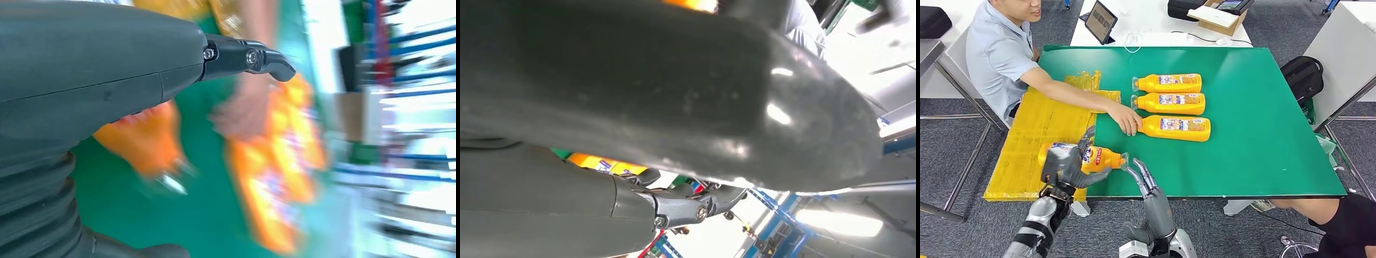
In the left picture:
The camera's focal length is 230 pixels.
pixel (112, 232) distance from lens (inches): 9.6
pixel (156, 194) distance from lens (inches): 11.5
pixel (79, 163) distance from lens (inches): 8.6
